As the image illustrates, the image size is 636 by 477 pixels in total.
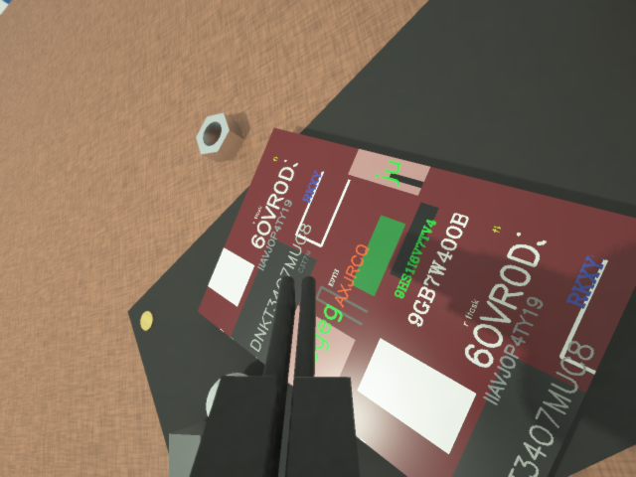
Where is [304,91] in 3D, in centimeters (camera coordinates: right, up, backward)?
(-1.2, 12.9, -29.4)

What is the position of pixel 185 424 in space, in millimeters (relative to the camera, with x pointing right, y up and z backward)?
(-117, -164, -293)

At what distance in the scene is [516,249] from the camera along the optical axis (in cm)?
17.5

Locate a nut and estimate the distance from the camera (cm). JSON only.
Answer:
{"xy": [226, 141], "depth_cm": 30.7}

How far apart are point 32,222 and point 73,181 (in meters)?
0.119

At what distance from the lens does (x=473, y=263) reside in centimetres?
18.4

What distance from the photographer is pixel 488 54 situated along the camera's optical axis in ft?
0.724

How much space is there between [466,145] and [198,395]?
11.51 inches

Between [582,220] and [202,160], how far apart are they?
1.044 feet

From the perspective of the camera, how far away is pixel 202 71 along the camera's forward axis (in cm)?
37.4

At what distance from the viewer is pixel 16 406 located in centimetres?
44.4

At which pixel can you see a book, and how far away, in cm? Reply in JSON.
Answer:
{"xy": [430, 300], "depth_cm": 19.2}

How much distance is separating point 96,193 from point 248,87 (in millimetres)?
265

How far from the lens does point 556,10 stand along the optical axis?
0.673 feet

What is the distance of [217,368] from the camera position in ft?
0.940

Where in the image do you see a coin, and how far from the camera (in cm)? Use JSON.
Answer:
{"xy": [147, 320], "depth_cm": 34.0}

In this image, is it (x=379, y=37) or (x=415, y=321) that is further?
(x=379, y=37)

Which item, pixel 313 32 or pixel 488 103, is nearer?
pixel 488 103

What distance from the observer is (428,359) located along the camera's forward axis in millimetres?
187

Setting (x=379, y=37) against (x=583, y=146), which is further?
(x=379, y=37)
